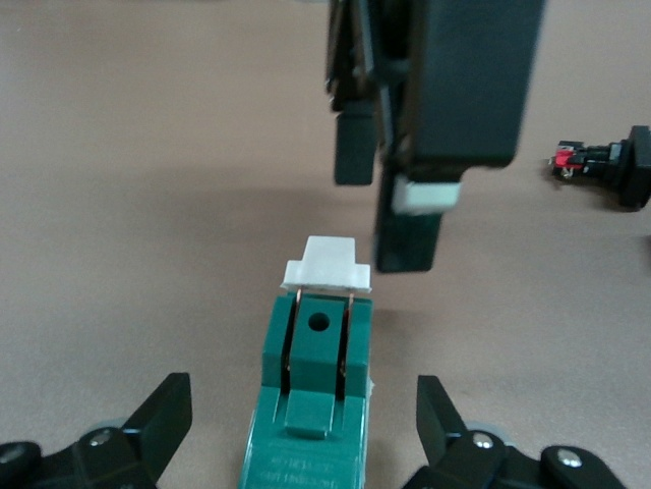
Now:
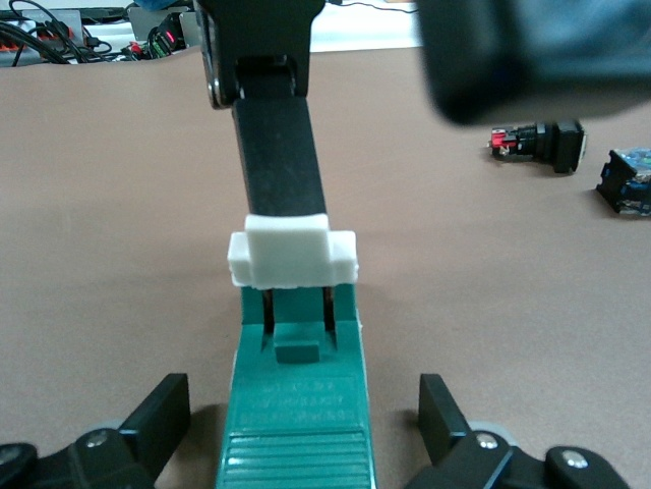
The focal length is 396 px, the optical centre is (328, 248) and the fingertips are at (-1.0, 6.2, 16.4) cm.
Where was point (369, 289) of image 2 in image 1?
[390, 330]
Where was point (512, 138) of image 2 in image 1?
[579, 159]
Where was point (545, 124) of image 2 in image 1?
[622, 147]
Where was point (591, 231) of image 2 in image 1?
[638, 293]
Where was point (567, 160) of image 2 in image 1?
[637, 192]
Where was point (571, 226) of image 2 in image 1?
[617, 282]
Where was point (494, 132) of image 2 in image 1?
[561, 149]
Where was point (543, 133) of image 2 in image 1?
[617, 158]
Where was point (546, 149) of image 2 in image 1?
[617, 175]
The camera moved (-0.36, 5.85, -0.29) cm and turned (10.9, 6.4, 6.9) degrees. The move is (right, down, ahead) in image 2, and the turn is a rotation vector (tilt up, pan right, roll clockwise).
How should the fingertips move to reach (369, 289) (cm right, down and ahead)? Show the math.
Same point in image 1: (390, 330)
Lens distortion: small
Without the rotation = (390, 330) rotated by (-10.9, -6.4, -6.9) degrees = (362, 405)
Shift in y = 405 - 289 = 116 px
Pixels from centre = 405 - 248 = 157 px
Depth = (focal length * move down - pixels from centre * move ahead) / shift = (396 * 5.85 - 157 * (-0.29)) / 116 = (2316.6 - (-45.53)) / 116 = 2362.13 / 116 = 20.4 cm
Right of the camera = (x - centre x) * depth / focal length = (369 - 328) * 20.4 / 396 = 2.1 cm
Down from the camera = (y - centre y) * depth / focal length = (289 - 248) * 20.4 / 396 = 2.1 cm
Offset = (right, down, depth) - fingertips = (2.1, 2.1, 20.4) - (-1.0, 6.2, 16.4) = (3.1, -4.1, 4.0) cm
Between the fingers? no
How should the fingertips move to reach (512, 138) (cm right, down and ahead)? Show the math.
Same point in image 1: (579, 159)
Lens distortion: small
Without the rotation = (579, 159) rotated by (-10.9, -6.4, -6.9) degrees = (508, 214)
Shift in y = 214 - 138 = 76 px
Pixels from centre = 214 - 248 = -34 px
Depth = (focal length * move down - pixels from centre * move ahead) / shift = (396 * 5.85 - (-34) * (-0.29)) / 76 = (2316.6 - 9.86) / 76 = 2306.74 / 76 = 30.4 cm
Right of the camera: about 14.2 cm
Down from the camera: about -8.6 cm
Offset = (right, down, depth) - fingertips = (14.2, -8.6, 30.4) - (-1.0, 6.2, 16.4) = (15.2, -14.8, 14.0) cm
Between the fingers? no
